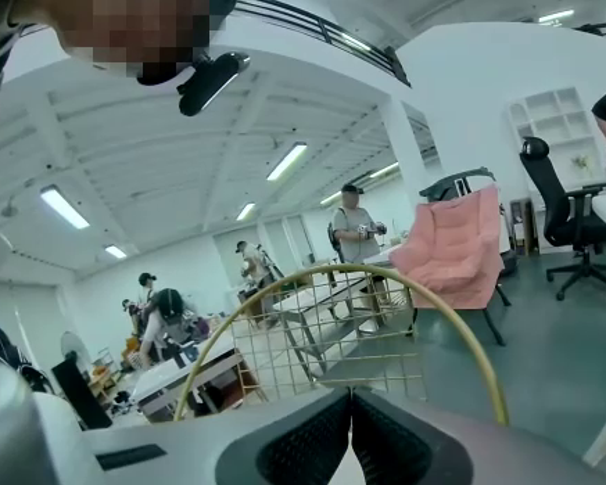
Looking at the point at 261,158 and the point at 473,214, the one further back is the point at 261,158.
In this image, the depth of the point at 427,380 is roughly 0.8 m.
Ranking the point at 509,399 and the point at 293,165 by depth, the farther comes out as the point at 293,165.
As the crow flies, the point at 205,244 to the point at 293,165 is 2.9 m.
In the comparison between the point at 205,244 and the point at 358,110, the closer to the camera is the point at 358,110.
